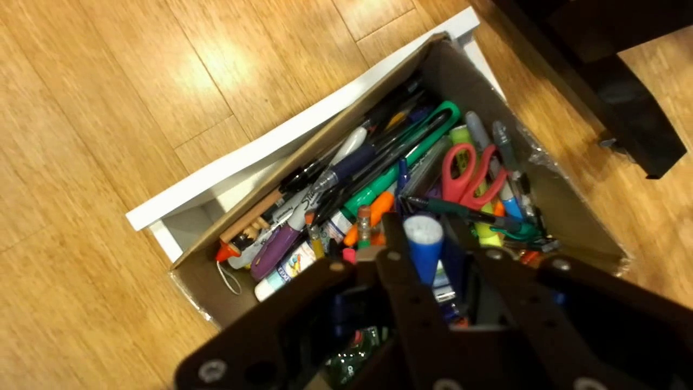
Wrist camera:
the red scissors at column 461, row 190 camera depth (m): 0.298
